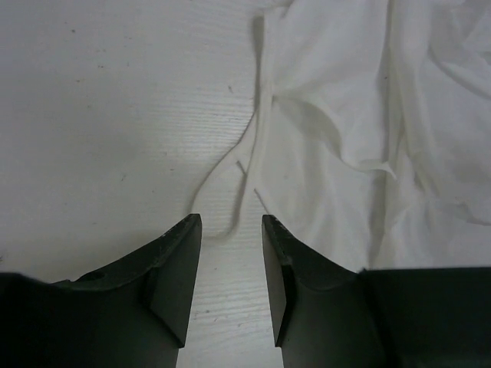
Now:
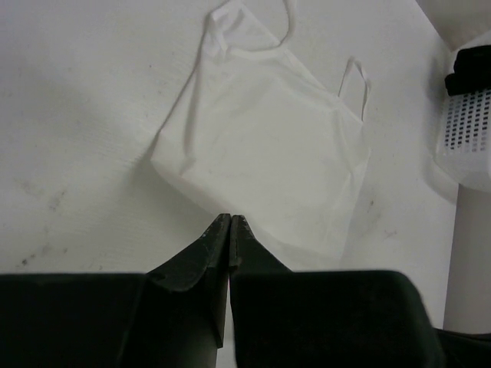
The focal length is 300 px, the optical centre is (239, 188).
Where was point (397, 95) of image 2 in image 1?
out of view
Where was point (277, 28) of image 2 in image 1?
out of view
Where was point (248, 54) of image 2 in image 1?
out of view
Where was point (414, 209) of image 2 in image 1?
out of view
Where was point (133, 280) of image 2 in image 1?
on the gripper
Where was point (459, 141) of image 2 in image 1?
out of view
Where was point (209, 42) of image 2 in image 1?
out of view
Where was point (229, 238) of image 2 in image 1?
on the gripper
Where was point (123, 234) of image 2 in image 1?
hidden
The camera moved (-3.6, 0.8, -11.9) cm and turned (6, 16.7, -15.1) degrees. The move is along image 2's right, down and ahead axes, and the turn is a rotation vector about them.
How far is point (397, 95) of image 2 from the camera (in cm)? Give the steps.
In image 1: out of view, so can't triangulate
Estimated depth: about 54.1 cm
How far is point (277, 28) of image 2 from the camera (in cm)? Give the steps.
In image 1: out of view, so can't triangulate
Estimated depth: about 36.4 cm
